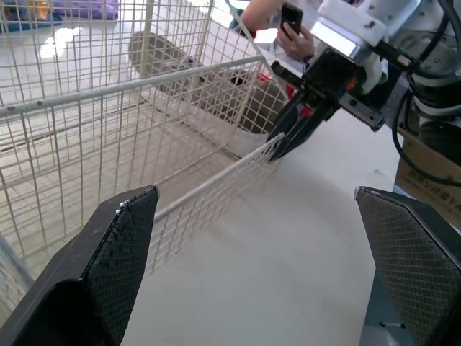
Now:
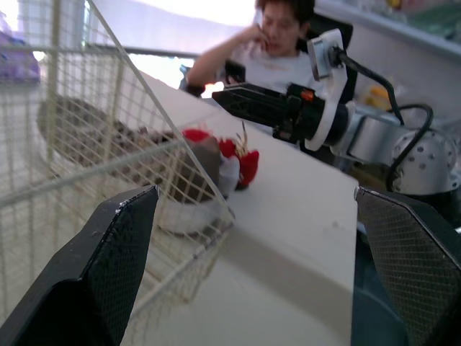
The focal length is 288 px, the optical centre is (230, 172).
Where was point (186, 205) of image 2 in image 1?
[252, 132]
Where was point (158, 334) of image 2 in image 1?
[232, 224]
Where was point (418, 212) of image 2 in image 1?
on the gripper
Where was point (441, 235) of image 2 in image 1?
on the gripper
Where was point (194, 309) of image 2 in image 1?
[257, 213]
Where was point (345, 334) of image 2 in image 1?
hidden
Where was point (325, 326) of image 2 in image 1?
[359, 243]
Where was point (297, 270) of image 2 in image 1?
[339, 200]
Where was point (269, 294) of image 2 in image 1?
[316, 214]
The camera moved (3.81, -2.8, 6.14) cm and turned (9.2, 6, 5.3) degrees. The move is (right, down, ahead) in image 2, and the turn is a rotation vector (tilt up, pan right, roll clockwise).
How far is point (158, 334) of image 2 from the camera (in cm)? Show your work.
In image 1: (232, 224)
Lens distortion: small
Without the rotation = (232, 224) rotated by (-9.2, -6, -5.3) degrees = (208, 275)
Shift in y = 275 - 334 = -59 px
Pixels from centre = 275 - 172 = 103 px
Depth = (focal length × move down - pixels from centre × move ahead) / shift = (288 × (-2.8) - 103 × 6.14) / (-59) = (-806.4 - 632.42) / (-59) = -1438.82 / (-59) = 24.4 cm
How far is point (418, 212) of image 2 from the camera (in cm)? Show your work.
In image 1: it moves with the camera, so can't triangulate
Estimated depth ≈ 7.2 cm
